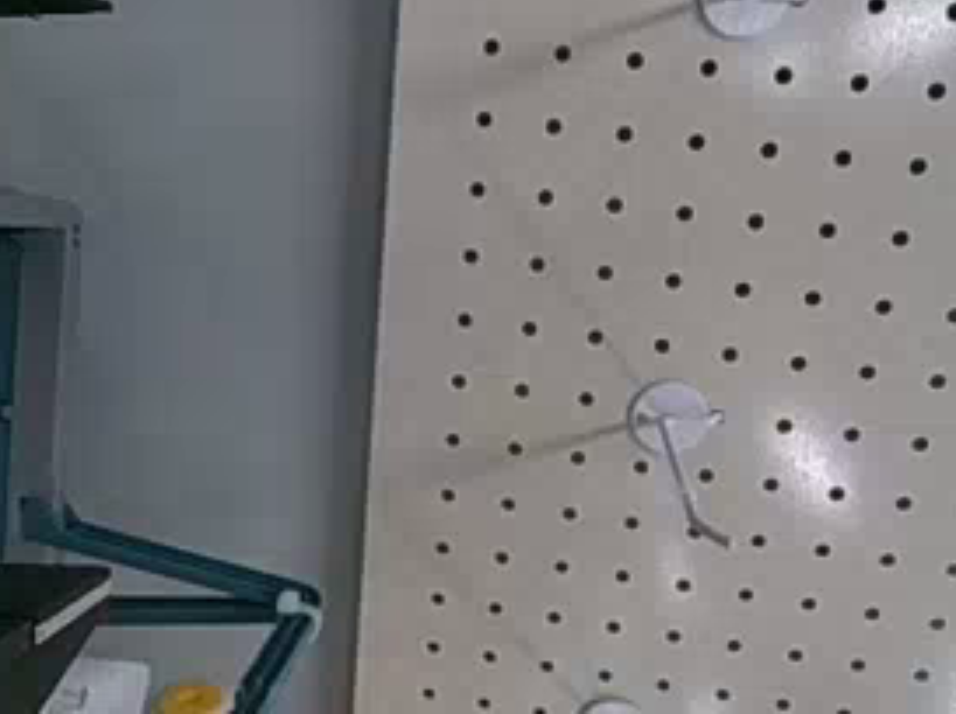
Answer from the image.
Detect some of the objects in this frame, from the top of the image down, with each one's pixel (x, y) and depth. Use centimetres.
1. white plastic object: [688, 414], 33.4 cm
2. white pegboard hook: [667, 418], 33.3 cm

